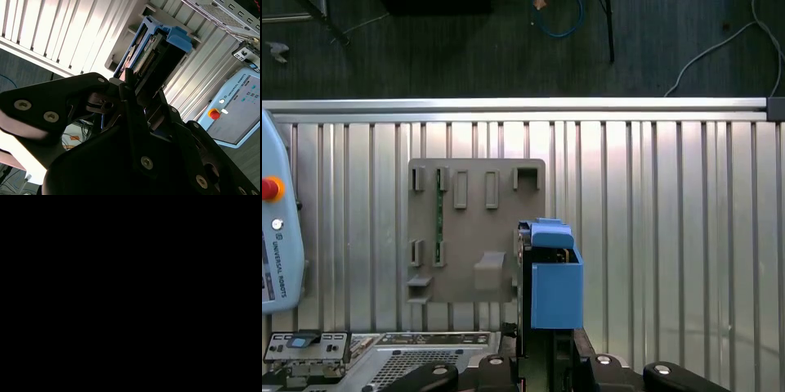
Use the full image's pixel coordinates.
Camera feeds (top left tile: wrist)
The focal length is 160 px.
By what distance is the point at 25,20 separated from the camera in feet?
1.429

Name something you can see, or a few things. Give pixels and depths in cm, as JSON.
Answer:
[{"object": "disk", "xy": [158, 53], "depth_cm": 12.7}, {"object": "pale blue control pendant", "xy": [235, 114], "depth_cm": 55.6}]

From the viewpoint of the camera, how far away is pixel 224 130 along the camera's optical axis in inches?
23.33

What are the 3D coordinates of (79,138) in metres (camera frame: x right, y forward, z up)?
(-0.500, 1.599, -0.421)

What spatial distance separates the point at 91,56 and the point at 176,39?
1.345 ft

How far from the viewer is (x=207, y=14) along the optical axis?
37.2cm

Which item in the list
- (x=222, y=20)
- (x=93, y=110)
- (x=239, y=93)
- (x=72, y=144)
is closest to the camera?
(x=93, y=110)

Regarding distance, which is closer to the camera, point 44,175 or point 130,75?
point 44,175

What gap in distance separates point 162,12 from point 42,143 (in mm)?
442

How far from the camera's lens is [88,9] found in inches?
16.60

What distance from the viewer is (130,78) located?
130 millimetres

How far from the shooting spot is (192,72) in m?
0.509

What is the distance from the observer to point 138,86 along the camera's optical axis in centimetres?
13.4

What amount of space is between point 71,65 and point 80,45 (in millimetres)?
73

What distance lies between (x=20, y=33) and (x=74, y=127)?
3.870ft

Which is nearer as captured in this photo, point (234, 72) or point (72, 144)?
point (234, 72)

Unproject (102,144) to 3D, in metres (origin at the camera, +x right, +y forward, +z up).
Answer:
(-0.012, 0.072, -0.021)

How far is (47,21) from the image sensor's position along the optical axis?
43.7cm
